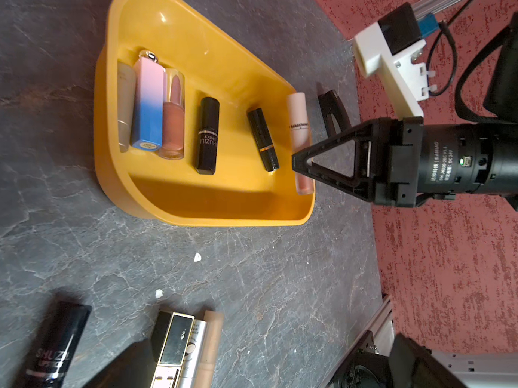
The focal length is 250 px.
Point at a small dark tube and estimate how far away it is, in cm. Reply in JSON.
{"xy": [46, 367], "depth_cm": 15.4}
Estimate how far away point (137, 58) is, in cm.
22.6
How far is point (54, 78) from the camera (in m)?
0.18
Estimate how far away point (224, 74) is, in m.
0.27
